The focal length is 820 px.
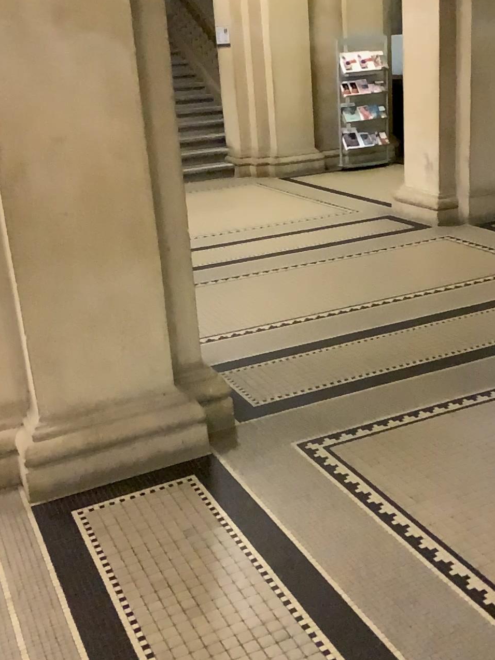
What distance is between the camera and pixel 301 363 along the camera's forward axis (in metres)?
4.22

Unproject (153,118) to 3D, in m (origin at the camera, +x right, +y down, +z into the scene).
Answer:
(-0.35, -0.78, 3.03)

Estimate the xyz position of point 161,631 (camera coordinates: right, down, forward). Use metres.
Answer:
(-0.24, 0.85, 2.38)

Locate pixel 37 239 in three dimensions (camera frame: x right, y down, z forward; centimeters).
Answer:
(-75, -33, 300)

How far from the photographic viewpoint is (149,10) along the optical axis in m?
2.98

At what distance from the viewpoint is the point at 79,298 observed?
10.3ft

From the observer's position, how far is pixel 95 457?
3224mm

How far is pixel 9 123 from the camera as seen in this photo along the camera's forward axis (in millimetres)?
2849

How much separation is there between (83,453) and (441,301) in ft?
8.36

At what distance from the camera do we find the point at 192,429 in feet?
11.0

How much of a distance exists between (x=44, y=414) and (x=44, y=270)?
59cm

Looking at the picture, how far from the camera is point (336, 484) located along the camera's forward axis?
308 centimetres

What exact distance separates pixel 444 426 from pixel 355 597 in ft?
3.90

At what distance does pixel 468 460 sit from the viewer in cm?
315

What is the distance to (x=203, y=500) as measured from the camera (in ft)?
10.1

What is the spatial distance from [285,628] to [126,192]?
1632mm
